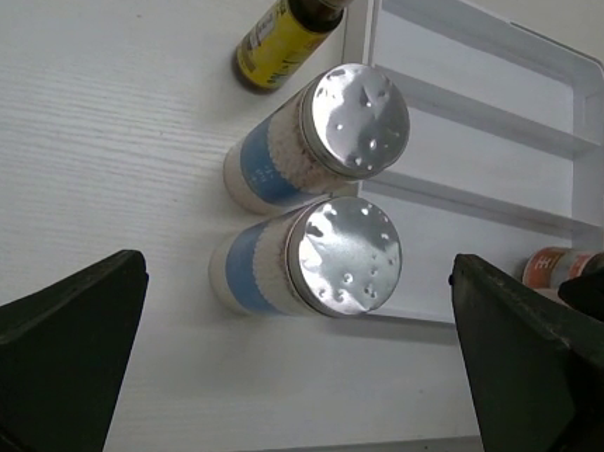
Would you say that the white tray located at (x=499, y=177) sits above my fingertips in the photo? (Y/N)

Y

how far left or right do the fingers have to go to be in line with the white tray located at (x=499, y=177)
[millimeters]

right by 171 mm

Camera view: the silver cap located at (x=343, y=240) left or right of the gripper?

right

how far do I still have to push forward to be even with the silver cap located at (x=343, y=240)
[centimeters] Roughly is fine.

7 cm

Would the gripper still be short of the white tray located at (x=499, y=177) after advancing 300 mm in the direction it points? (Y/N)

N

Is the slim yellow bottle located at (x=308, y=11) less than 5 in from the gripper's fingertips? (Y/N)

N

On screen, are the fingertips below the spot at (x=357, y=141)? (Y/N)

Y

